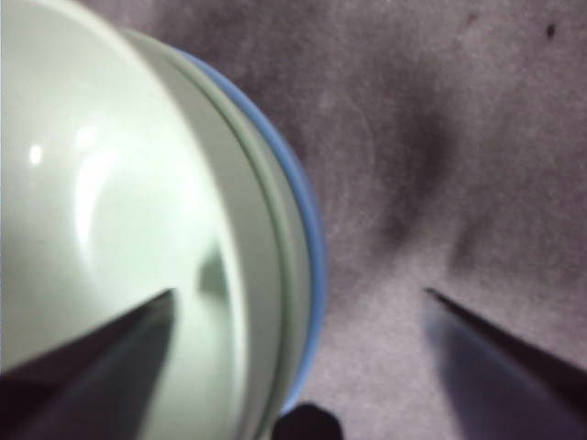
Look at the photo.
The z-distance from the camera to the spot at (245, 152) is 3.5 inches.
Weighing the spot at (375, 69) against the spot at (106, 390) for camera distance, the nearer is the spot at (106, 390).
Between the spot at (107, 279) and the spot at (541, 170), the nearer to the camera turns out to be the spot at (541, 170).
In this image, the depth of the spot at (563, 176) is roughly 5.3 inches.
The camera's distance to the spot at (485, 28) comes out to 5.4 inches.
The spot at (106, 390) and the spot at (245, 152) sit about 2.4 inches from each other.
